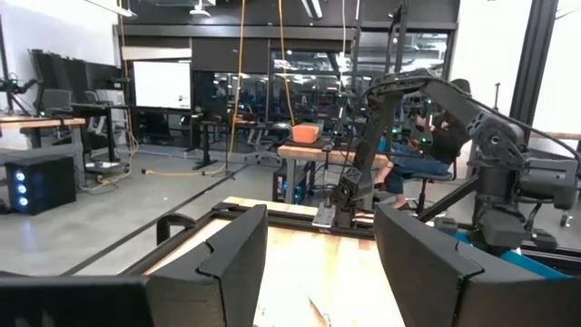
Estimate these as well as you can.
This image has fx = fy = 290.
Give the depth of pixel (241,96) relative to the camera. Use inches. Around 196 inches.
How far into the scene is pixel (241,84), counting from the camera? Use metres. Around 4.92 metres.
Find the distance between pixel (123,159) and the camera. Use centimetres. Around 481 centimetres.
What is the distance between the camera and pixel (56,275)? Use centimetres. Around 184 centimetres.
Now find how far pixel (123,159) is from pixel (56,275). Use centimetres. Around 334 centimetres.
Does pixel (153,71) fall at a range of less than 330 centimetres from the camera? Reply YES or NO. NO.
